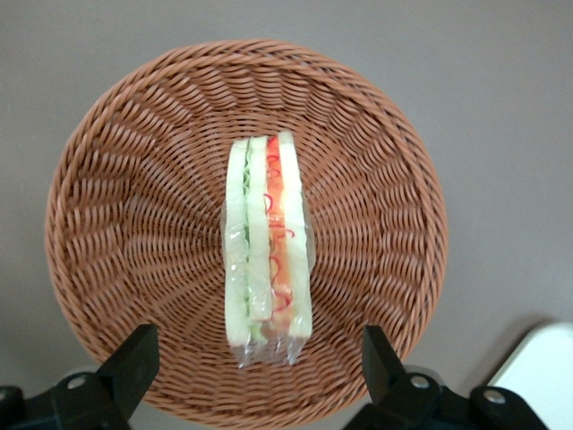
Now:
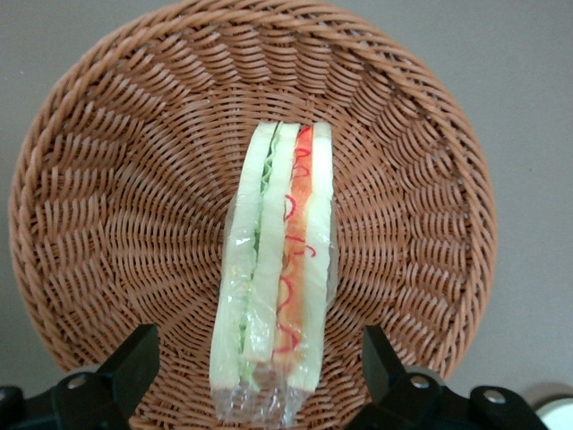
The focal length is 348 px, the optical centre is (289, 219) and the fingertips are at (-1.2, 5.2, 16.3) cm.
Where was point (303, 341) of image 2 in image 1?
[294, 299]
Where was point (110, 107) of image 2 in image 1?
[112, 152]
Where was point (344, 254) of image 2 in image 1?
[325, 238]
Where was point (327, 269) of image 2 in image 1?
[305, 244]
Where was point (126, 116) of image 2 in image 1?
[126, 156]
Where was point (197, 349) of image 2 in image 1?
[219, 342]
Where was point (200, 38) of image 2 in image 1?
[174, 84]
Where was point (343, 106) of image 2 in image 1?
[301, 114]
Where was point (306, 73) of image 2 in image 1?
[265, 94]
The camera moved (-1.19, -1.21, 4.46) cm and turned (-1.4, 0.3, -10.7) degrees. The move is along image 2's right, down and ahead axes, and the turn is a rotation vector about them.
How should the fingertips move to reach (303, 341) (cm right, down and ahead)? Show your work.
Match in image 1: (294, 299)
Lens distortion: small
With the camera's turn undone = (294, 299) rotated by (1.4, -0.3, 10.7) degrees = (278, 290)
Parallax in y = 290 - 341 = -51 px
Pixels from centre = 290 - 219 = 71 px
Depth = (focal length * move down - pixels from centre * move ahead) / parallax = (348 * (-1.21) - 71 * 4.46) / (-51) = (-421.08 - 316.66) / (-51) = -737.74 / (-51) = 14.5 cm
Right of the camera = (x - centre x) * depth / focal length = (303 - 289) * 14.5 / 348 = 0.6 cm
Down from the camera = (y - centre y) * depth / focal length = (341 - 219) * 14.5 / 348 = 5.1 cm
From the fingertips = (right, down, depth) - fingertips = (0.6, 5.1, 14.5) - (-1.2, 5.2, 16.3) = (1.8, -0.1, -1.8) cm
Between the fingers? yes
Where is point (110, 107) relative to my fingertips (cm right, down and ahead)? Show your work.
Match in image 1: (112, 152)
Lens distortion: small
With the camera's turn undone = (112, 152) rotated by (1.4, -0.3, 10.7) degrees = (125, 111)
Parallax in x = 125 - 110 = 15 px
Pixels from centre = 125 - 289 = -164 px
Depth = (focal length * move right - pixels from centre * move ahead) / parallax = (348 * (-1.19) - (-164) * 4.46) / 15 = (-414.12 - (-731.44)) / 15 = 317.32 / 15 = 21.2 cm
Right of the camera = (x - centre x) * depth / focal length = (110 - 289) * 21.2 / 348 = -10.9 cm
Down from the camera = (y - centre y) * depth / focal length = (107 - 219) * 21.2 / 348 = -6.8 cm
From the fingertips = (right, down, depth) - fingertips = (-10.9, -6.8, 21.2) - (-1.2, 5.2, 16.3) = (-9.7, -12.0, 4.9) cm
Between the fingers? no
